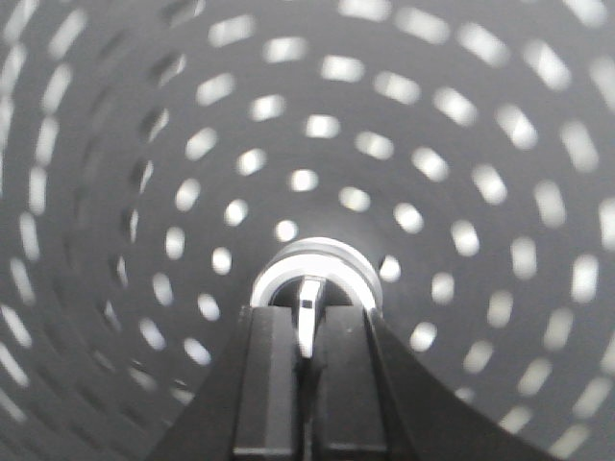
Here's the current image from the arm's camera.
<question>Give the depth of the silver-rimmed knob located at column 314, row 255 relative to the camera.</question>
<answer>12 centimeters</answer>
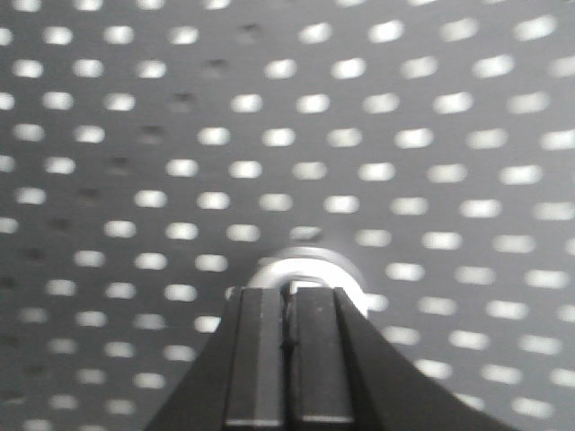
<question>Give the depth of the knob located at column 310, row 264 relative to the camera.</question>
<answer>13 centimeters</answer>
